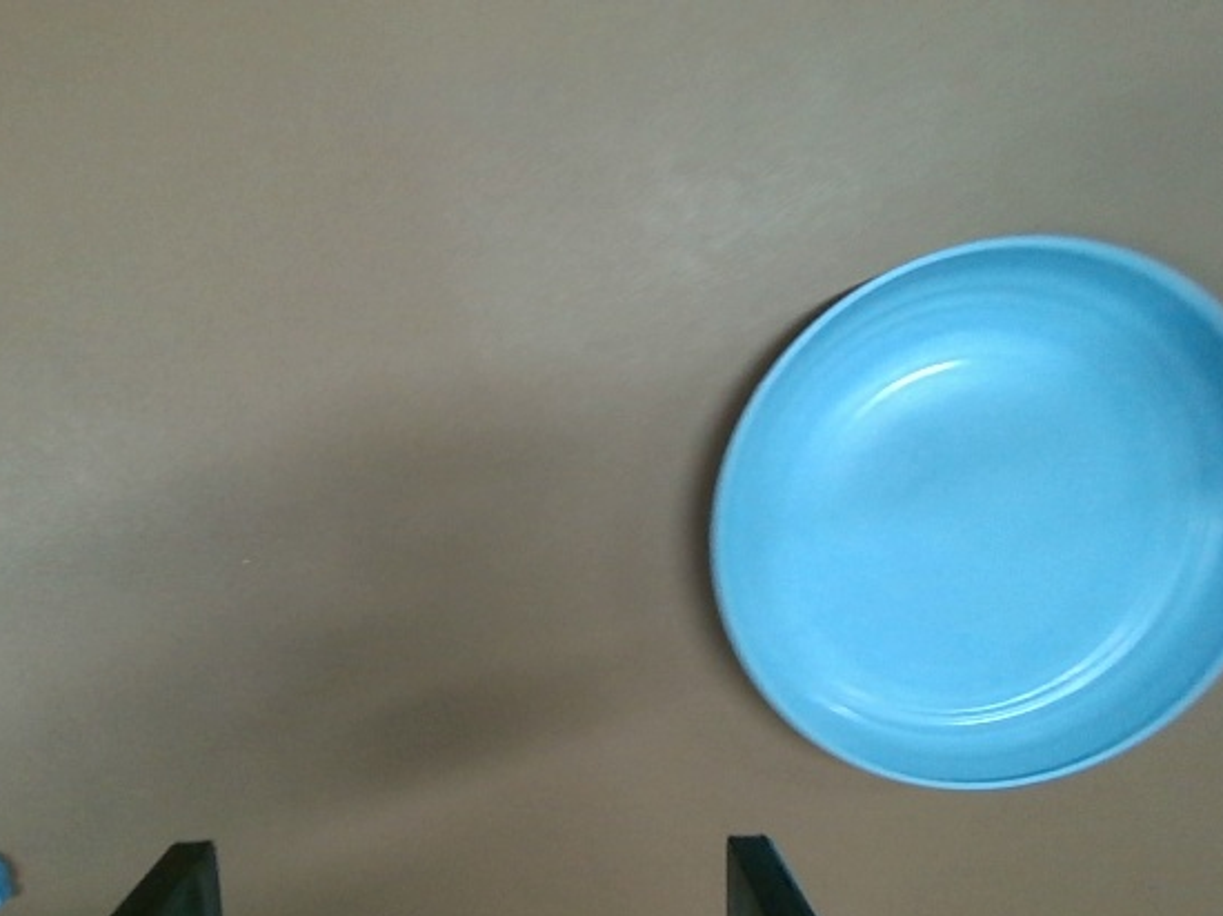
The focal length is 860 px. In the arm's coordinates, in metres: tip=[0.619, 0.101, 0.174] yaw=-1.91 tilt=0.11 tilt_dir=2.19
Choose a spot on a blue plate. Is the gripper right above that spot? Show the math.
Blue plate: pixel (975, 539)
Spot straight below the gripper: (527, 598)
Offset right in the picture ≈ 0.170 m
Offset up in the picture ≈ 0.023 m
Picture right, in the arm's axes = (cos(yaw), sin(yaw)) = (cos(-1.91), sin(-1.91)) = (-0.333, -0.943)
Picture up, in the arm's axes = (-sin(yaw), cos(yaw)) = (0.943, -0.333)
Move = offset right × picture right + offset up × picture up = 0.170 × (-0.333, -0.943) + 0.023 × (0.943, -0.333) = (-0.035, -0.168) m
Target = tip + move = (0.619, 0.101) + (-0.035, -0.168) = (0.584, -0.067) m
Length of the move = √((-0.035)² + (-0.168)²) = 0.172 m
Lined up (within 0.02 m)? 0.172 ≥ 0.02, so no
